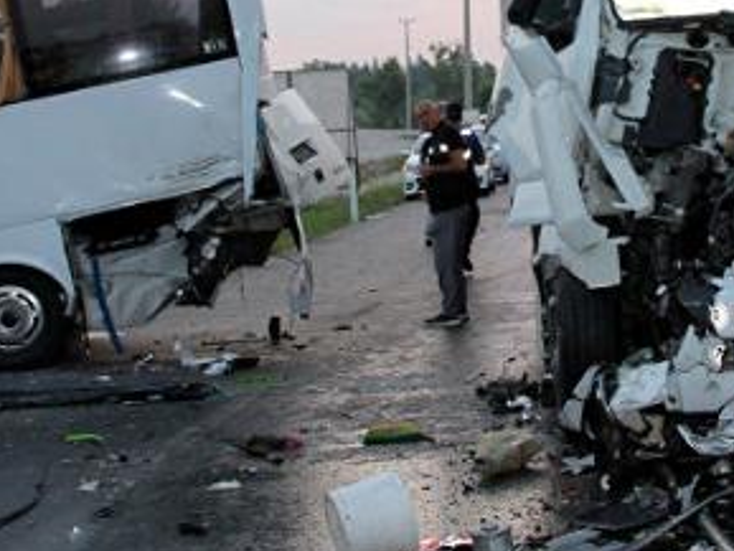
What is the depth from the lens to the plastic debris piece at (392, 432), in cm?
888.3
